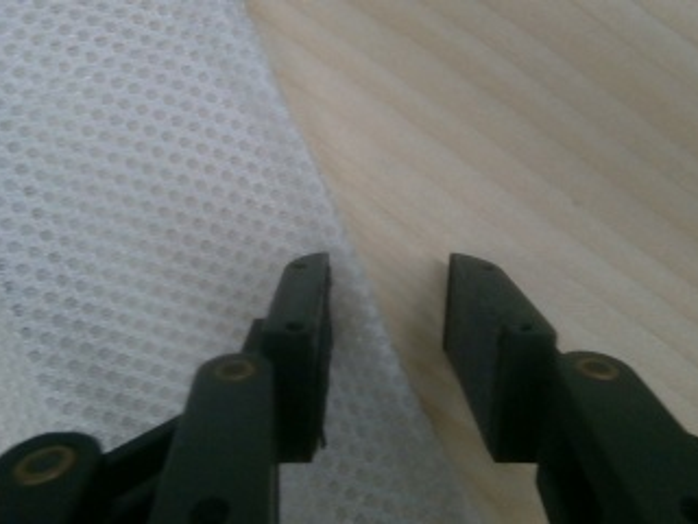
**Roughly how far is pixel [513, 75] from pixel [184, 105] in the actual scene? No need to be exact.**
8 centimetres

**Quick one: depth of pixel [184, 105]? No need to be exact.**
11 centimetres

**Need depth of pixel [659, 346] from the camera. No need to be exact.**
12 centimetres

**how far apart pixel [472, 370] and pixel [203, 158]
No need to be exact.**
7 centimetres

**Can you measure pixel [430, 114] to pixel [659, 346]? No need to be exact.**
9 centimetres

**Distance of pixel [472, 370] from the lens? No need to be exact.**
8 centimetres

